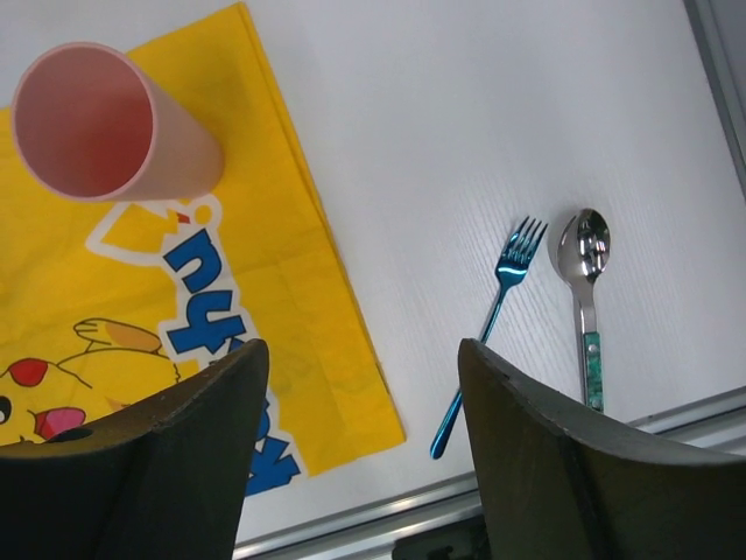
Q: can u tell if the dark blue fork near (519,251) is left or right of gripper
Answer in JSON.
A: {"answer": "right"}
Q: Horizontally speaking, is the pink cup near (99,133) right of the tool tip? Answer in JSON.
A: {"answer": false}
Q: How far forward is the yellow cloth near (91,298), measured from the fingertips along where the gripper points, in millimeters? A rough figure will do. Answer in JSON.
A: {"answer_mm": 164}
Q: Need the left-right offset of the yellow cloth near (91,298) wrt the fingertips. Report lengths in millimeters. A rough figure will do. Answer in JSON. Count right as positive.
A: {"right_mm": -241}
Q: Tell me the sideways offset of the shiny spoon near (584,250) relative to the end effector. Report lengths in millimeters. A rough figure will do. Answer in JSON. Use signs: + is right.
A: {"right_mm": 163}
